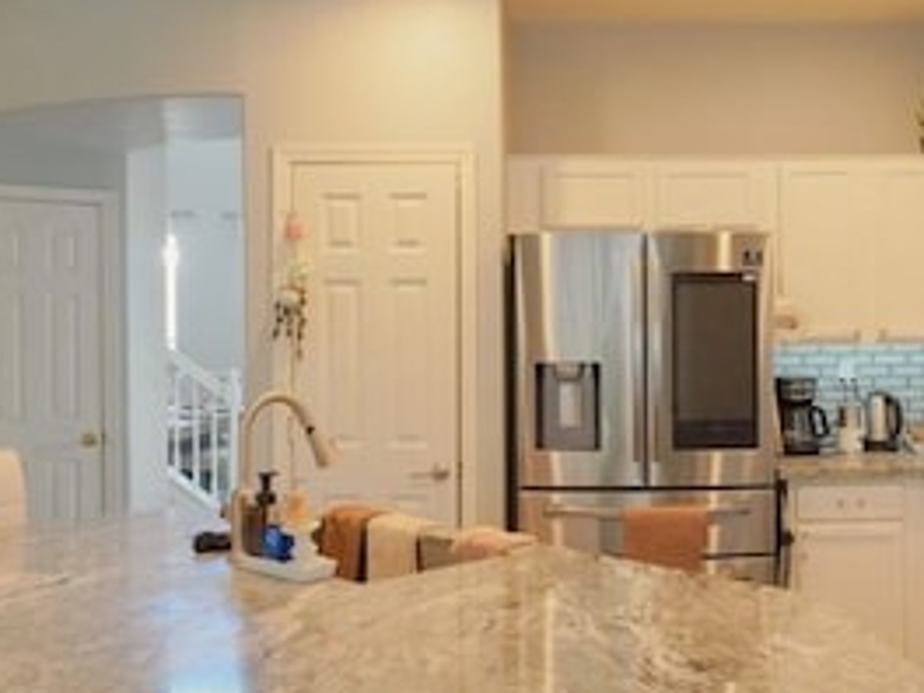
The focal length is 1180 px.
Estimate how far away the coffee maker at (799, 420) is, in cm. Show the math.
Opposite edges: (798, 377), (809, 454)
Actual size ≈ 32.4 cm
Size in the image = √((809 − 798)² + (454 − 377)²) = 78 px
Distance = focal length × actual size / size in the image = 1180 × 32.4 / 78 = 490.2 cm
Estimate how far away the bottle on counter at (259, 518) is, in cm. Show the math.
Opposite edges: (258, 471), (257, 557)
Actual size ≈ 18.6 cm
Size in the image = √((258 − 257)² + (557 − 471)²) = 86 px
Distance = focal length × actual size / size in the image = 1180 × 18.6 / 86 = 255.2 cm
